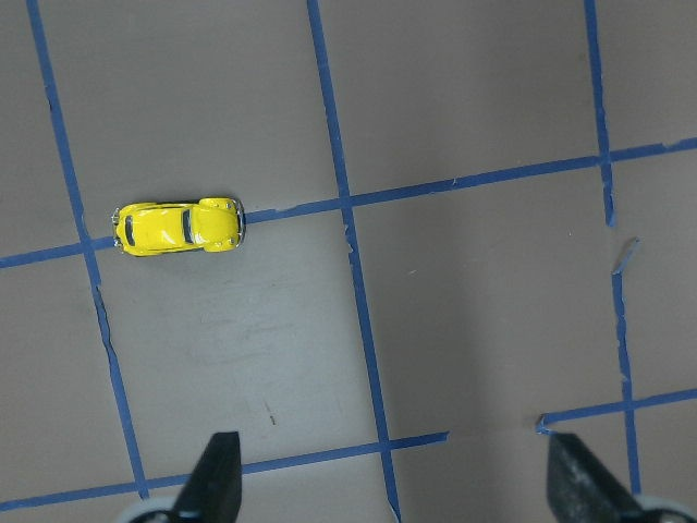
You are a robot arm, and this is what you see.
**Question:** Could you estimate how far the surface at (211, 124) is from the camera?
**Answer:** ~17.9 inches.

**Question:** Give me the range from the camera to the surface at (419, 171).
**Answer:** ~18.2 inches.

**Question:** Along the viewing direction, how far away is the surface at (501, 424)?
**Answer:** ~19.5 inches.

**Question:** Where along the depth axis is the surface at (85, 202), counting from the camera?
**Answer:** ~18.2 inches.

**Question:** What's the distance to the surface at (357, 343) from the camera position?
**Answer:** ~19.0 inches.

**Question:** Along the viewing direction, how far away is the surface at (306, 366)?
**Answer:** ~19.1 inches.

